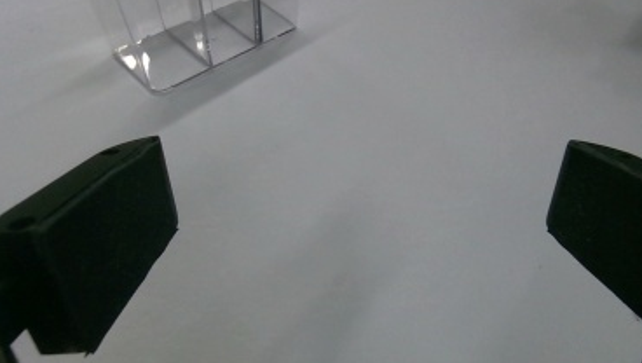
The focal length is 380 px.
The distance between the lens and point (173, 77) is 260 millimetres.
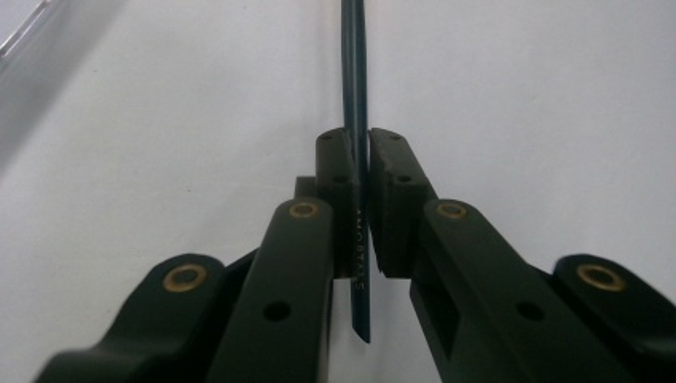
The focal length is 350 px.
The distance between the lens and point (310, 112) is 125 millimetres.
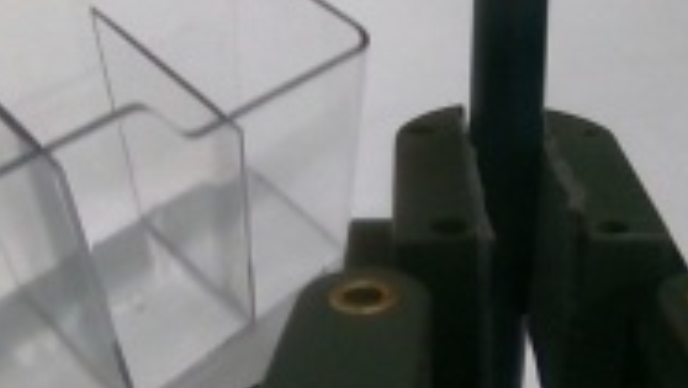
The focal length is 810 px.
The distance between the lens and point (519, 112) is 101 millimetres.
